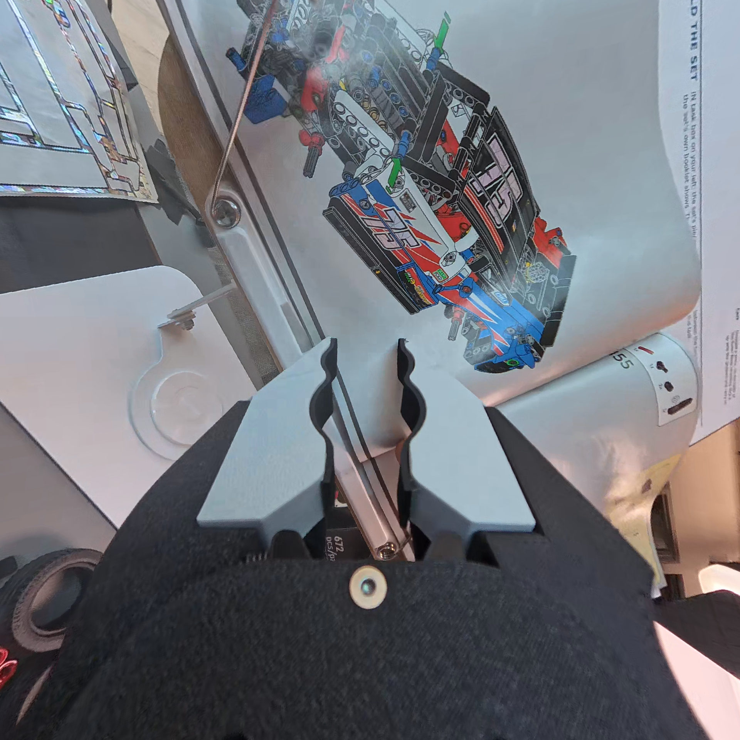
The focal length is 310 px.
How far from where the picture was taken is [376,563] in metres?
0.052

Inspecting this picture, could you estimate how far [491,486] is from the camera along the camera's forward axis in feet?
0.230

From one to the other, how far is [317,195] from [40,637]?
0.239 m

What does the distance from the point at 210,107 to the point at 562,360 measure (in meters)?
0.188

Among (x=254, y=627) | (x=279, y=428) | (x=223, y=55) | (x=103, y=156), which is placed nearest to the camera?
(x=254, y=627)

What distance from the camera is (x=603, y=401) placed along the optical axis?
0.170 m

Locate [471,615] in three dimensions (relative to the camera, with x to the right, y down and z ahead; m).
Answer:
(0.015, 0.037, 0.047)

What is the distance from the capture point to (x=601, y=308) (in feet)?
0.507

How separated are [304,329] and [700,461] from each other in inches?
175.47

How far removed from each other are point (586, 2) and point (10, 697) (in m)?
0.391

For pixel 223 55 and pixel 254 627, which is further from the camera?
pixel 223 55

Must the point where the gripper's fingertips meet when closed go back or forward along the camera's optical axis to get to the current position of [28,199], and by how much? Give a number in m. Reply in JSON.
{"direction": "forward", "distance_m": 0.047}

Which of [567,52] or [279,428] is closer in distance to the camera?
[279,428]

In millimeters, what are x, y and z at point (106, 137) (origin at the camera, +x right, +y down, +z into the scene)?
(-200, -176, 235)

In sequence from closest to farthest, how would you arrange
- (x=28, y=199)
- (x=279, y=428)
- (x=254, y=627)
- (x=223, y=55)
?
(x=254, y=627) < (x=279, y=428) < (x=223, y=55) < (x=28, y=199)

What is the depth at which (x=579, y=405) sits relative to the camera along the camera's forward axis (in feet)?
0.555

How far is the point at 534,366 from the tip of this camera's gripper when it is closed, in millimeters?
84

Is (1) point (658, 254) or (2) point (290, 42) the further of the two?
(1) point (658, 254)

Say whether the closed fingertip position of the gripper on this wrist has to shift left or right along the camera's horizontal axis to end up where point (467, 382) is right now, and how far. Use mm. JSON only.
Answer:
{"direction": "right", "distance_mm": 48}

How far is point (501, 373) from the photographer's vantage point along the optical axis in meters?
0.154

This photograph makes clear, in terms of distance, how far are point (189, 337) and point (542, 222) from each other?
278mm

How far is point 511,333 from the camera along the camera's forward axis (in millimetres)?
153

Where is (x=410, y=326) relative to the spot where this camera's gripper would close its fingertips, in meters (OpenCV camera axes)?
(0.019, -0.006, -0.005)

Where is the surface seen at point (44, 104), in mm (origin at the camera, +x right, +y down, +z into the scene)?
(-211, -173, 202)

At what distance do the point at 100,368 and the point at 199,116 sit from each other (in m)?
0.177

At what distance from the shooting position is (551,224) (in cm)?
14.7

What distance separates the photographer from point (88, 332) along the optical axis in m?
0.209
